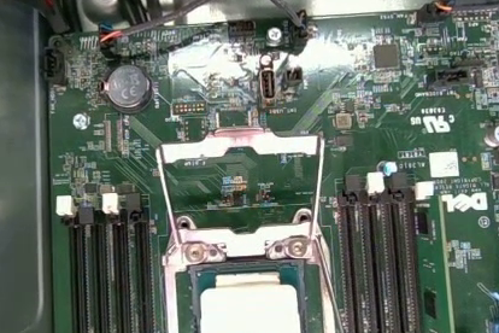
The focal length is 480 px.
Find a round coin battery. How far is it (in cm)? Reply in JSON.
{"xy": [127, 87], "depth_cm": 22.2}
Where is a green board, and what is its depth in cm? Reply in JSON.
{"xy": [406, 98], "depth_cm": 22.4}
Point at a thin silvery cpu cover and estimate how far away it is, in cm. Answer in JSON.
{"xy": [250, 249], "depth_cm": 21.4}
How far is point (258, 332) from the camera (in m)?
0.209
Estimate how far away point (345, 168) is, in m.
0.222
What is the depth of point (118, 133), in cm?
22.6
